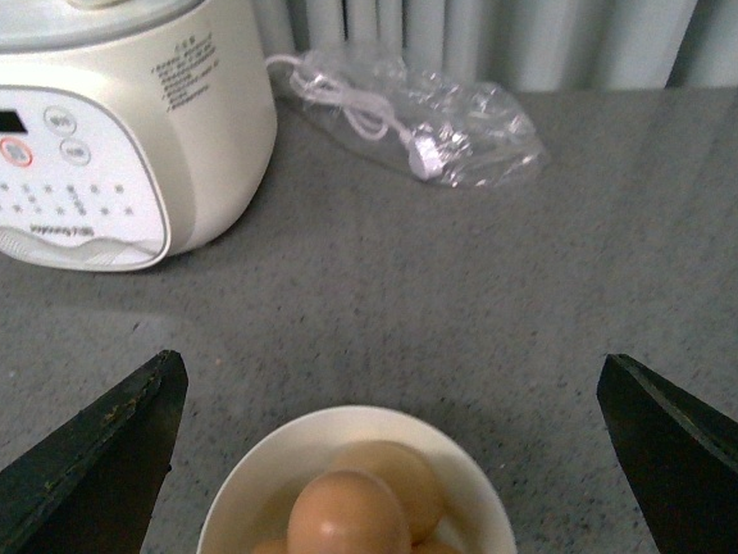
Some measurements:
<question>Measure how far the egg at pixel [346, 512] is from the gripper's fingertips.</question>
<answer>About 85 millimeters from the egg at pixel [346, 512].</answer>
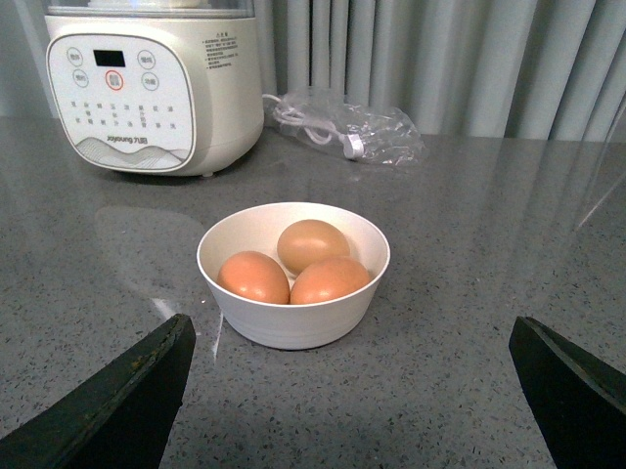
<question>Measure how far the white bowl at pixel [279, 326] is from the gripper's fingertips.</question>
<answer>About 113 millimeters from the white bowl at pixel [279, 326].</answer>
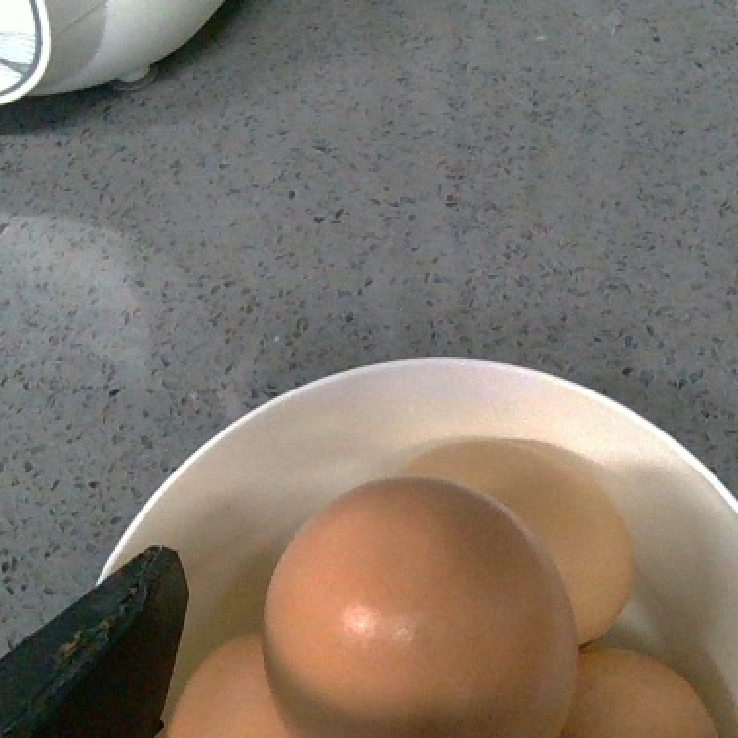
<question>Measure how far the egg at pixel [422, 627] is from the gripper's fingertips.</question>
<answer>About 15 millimeters from the egg at pixel [422, 627].</answer>
